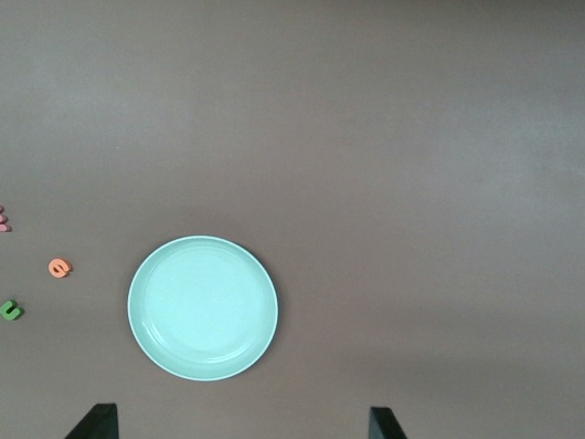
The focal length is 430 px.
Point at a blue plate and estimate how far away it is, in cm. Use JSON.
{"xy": [202, 300], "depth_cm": 58.2}
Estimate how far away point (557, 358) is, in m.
0.591
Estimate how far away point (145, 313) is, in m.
0.579
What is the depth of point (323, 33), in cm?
52.8
